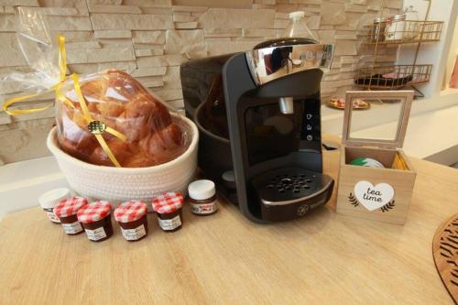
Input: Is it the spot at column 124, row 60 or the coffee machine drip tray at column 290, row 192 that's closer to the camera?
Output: the coffee machine drip tray at column 290, row 192
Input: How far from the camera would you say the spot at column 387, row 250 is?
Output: 0.401 meters
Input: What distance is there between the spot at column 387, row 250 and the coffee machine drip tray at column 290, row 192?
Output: 0.150 meters
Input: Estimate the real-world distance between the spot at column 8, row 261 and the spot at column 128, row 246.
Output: 0.165 meters
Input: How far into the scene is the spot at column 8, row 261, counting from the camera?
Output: 0.414 meters
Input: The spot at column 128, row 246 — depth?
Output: 0.429 meters
